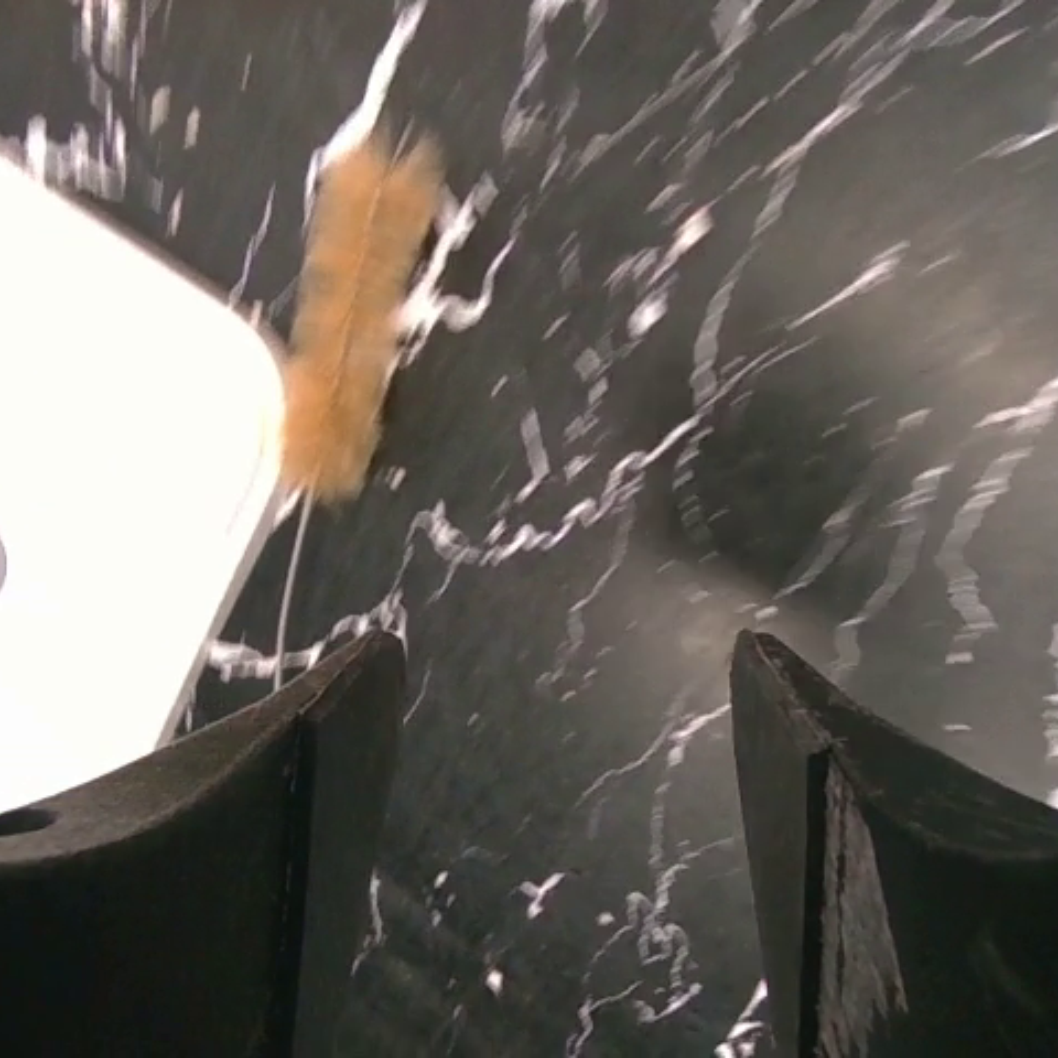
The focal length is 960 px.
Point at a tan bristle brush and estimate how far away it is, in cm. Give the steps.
Position in the image: (380, 186)
Edges: (297, 300), (398, 325)
Span in pixels = sqrt((398 - 297)**2 + (325 - 300)**2) = 104 px
Actual span ~ 2.5 cm
Distance = focal length * actual span / span in pixels = 960 * 2.5 / 104 = 23.1 cm
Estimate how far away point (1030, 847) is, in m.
0.06
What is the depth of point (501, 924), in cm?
27.9
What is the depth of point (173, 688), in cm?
28.4
